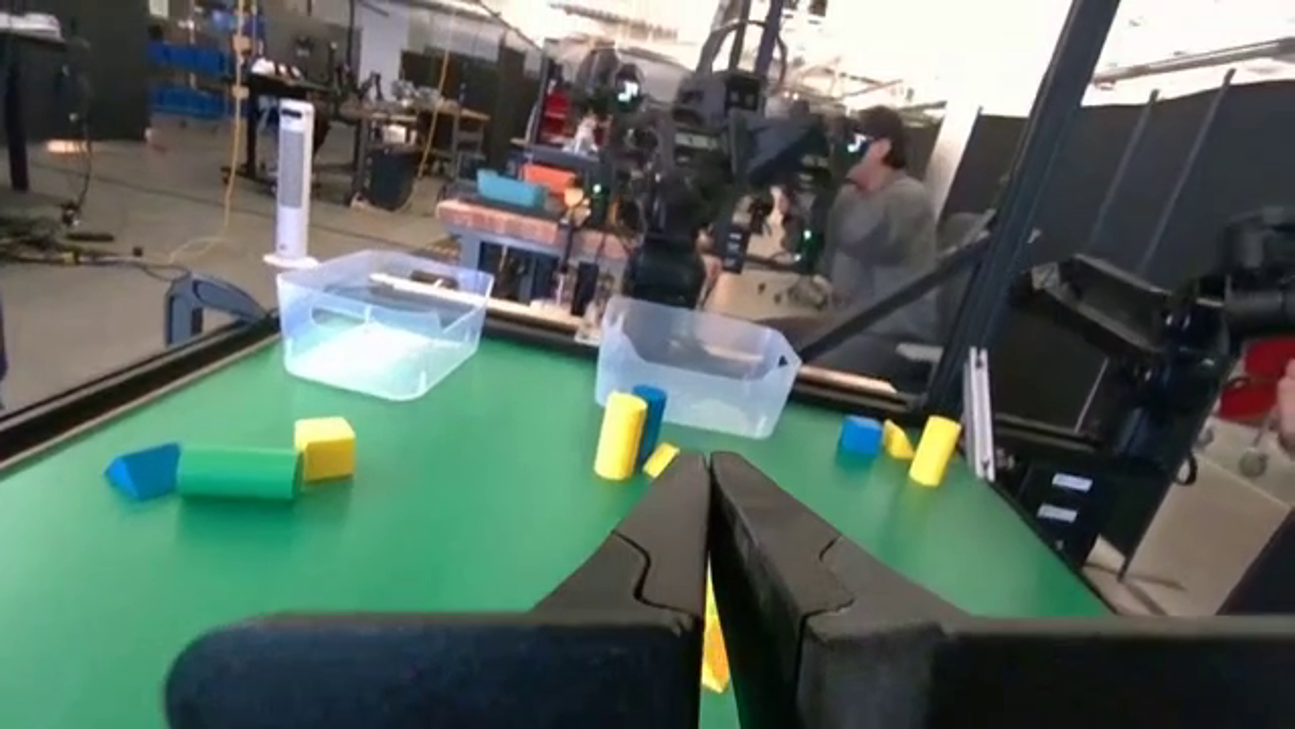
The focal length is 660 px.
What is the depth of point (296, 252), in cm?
366.5
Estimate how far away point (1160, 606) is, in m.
2.499
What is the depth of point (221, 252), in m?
3.578
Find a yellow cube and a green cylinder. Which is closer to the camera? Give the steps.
Yellow cube: at (320, 434), depth ~ 43.3 cm
Green cylinder: at (223, 472), depth ~ 38.4 cm
Compare the depths: 38.4 < 43.3
Closer: green cylinder
